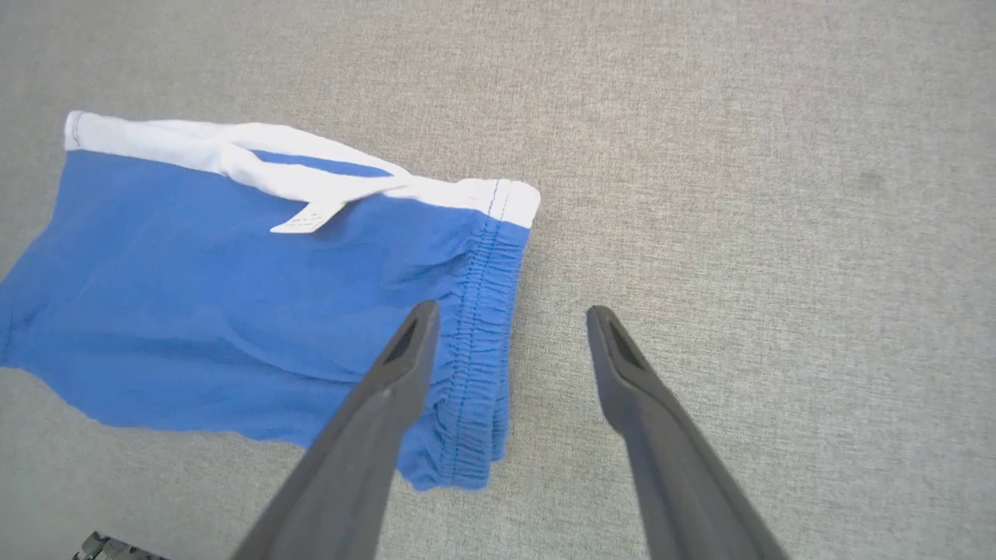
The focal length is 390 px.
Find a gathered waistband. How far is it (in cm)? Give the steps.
Location: (476, 343)
Endpoints: (466, 486), (492, 220)
Size in pixels = sqrt((492 - 466)^2 + (486 - 220)^2) = 267 px
Actual size: about 9.4 cm
Depth = focal length * actual size / size in pixels = 390 * 9.4 / 267 = 13.7 cm
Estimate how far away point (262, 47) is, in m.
0.230
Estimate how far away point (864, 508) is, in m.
0.142
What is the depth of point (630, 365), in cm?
8.5
